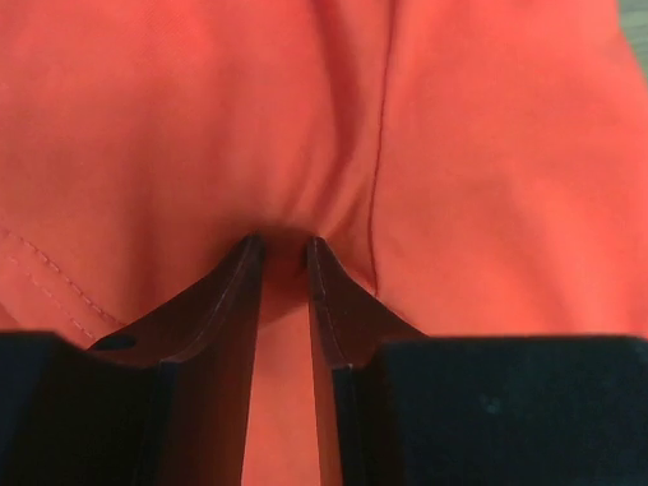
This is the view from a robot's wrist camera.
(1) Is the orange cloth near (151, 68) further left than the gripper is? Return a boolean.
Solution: True
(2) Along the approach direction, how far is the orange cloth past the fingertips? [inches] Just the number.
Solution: 1.0
